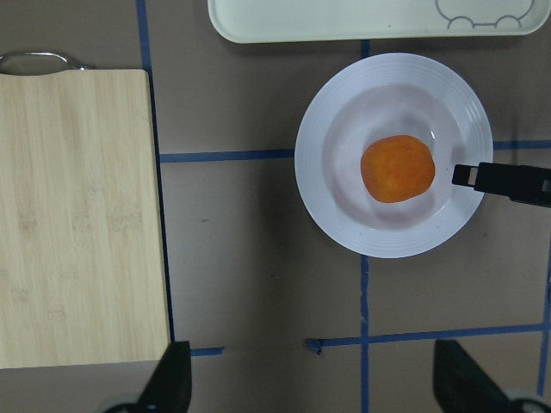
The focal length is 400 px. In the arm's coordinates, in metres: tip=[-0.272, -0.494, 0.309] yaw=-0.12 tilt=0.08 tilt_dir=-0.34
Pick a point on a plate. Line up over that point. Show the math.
Plate: pixel (393, 94)
Going straight down, the gripper lands at: (269, 222)
Error right in the image: about 0.138 m
Error up in the image: about 0.143 m
Image right, in the arm's axes = (cos(yaw), sin(yaw)) = (cos(-0.12), sin(-0.12)) = (0.993, -0.120)
Image up, in the arm's axes = (-sin(yaw), cos(yaw)) = (0.120, 0.993)
Move = error right * image right + error up * image up = 0.138 * (0.993, -0.120) + 0.143 * (0.120, 0.993) = (0.154, 0.125) m
New position = tip + move = (-0.272, -0.494) + (0.154, 0.125) = (-0.118, -0.369) m
Distance to move = sqrt(0.154^2 + 0.125^2) = 0.198 m
Lined up before the move (within 0.02 m)? 0.198 >= 0.02, so no
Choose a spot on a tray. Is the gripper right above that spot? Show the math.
Tray: pixel (242, 21)
Going straight down, the gripper lands at: (269, 222)
Error right in the image: about -0.024 m
Error up in the image: about 0.222 m
Image right, in the arm's axes = (cos(yaw), sin(yaw)) = (cos(-0.12), sin(-0.12)) = (0.993, -0.120)
Image up, in the arm's axes = (-sin(yaw), cos(yaw)) = (0.120, 0.993)
Move = error right * image right + error up * image up = -0.024 * (0.993, -0.120) + 0.222 * (0.120, 0.993) = (0.003, 0.223) m
New position = tip + move = (-0.272, -0.494) + (0.003, 0.223) = (-0.269, -0.271) m
Distance to move = sqrt(0.003^2 + 0.223^2) = 0.223 m
Lined up (within 0.02 m)? 0.223 >= 0.02, so no
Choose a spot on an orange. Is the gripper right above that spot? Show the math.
Orange: pixel (397, 163)
Going straight down, the gripper lands at: (269, 222)
Error right in the image: about 0.127 m
Error up in the image: about 0.068 m
Image right, in the arm's axes = (cos(yaw), sin(yaw)) = (cos(-0.12), sin(-0.12)) = (0.993, -0.120)
Image up, in the arm's axes = (-sin(yaw), cos(yaw)) = (0.120, 0.993)
Move = error right * image right + error up * image up = 0.127 * (0.993, -0.120) + 0.068 * (0.120, 0.993) = (0.134, 0.052) m
New position = tip + move = (-0.272, -0.494) + (0.134, 0.052) = (-0.138, -0.442) m
Distance to move = sqrt(0.134^2 + 0.052^2) = 0.144 m
Lined up (within 0.02 m)? 0.144 >= 0.02, so no
